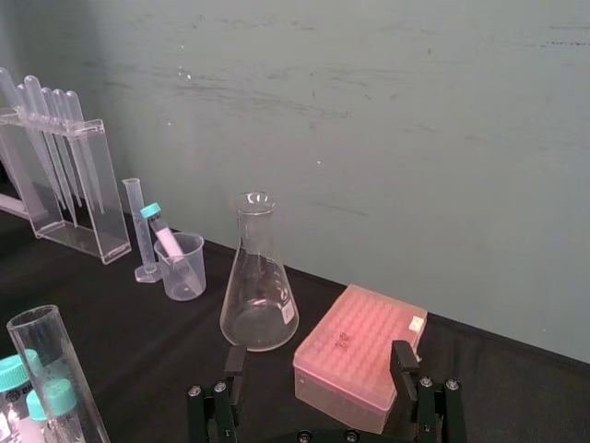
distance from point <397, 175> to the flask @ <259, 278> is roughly 16 inches
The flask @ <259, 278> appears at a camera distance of 14 inches.
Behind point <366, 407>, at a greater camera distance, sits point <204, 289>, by 7 inches.
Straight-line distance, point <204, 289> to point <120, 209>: 7 inches.
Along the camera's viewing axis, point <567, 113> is 19 inches out.
